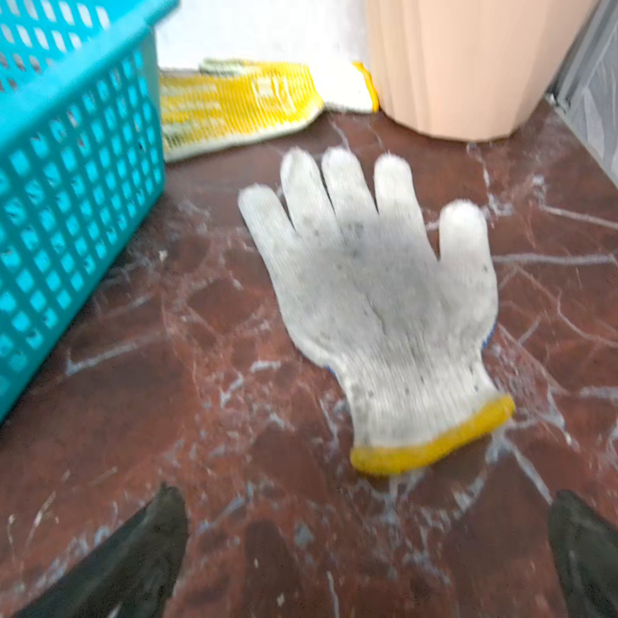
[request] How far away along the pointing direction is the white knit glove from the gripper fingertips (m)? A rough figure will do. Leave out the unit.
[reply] 0.11
